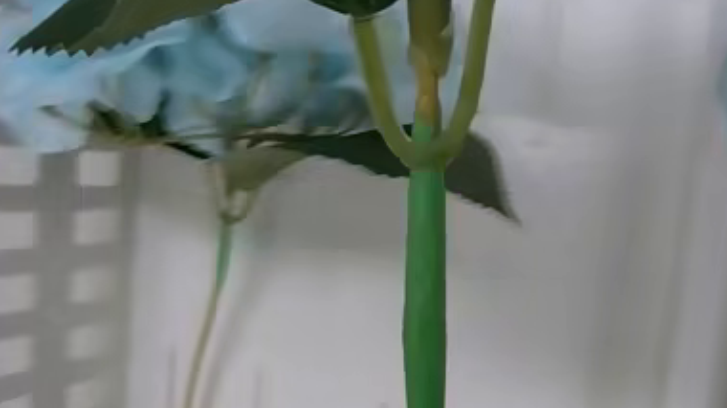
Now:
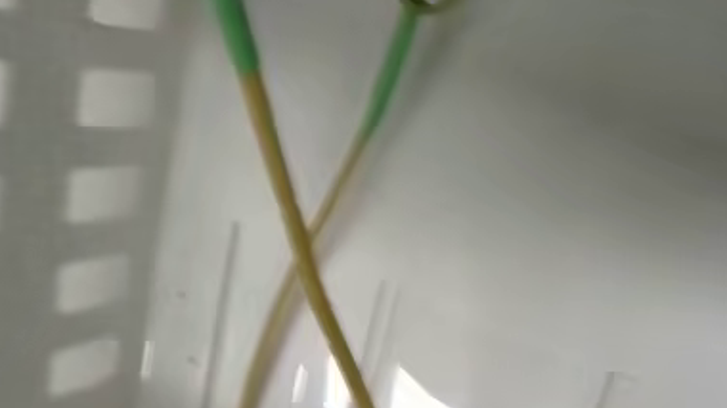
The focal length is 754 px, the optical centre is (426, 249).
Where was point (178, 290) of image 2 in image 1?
[142, 394]
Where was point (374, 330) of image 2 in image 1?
[257, 400]
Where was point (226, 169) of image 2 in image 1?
[163, 316]
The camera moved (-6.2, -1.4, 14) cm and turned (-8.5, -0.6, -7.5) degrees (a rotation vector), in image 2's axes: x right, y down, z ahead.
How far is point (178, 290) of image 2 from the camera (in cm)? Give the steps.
Match in image 1: (142, 394)
Lens distortion: small
Corrected for the turn = (142, 394) rotated by (8.5, 0.6, 7.5) degrees = (146, 244)
Shift in y = 244 - 290 = -46 px
Pixels from centre = 244 - 249 = -5 px
Depth = (focal length * move down - pixels from centre * move ahead) / shift = (754 * (-1.4) - (-5) * 14) / (-46) = (-1055.6 - (-70)) / (-46) = -985.6 / (-46) = 21.4 cm
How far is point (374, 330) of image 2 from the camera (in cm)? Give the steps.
Match in image 1: (257, 400)
Lens distortion: small
Corrected for the turn = (257, 400) rotated by (8.5, 0.6, 7.5) degrees = (257, 264)
Shift in x = 257 - 374 = -117 px
Pixels from centre = 257 - 426 = -169 px
Depth = (focal length * move right - pixels from centre * move ahead) / shift = (754 * (-6.2) - (-169) * 14) / (-117) = (-4674.8 - (-2366)) / (-117) = -2308.8 / (-117) = 19.7 cm
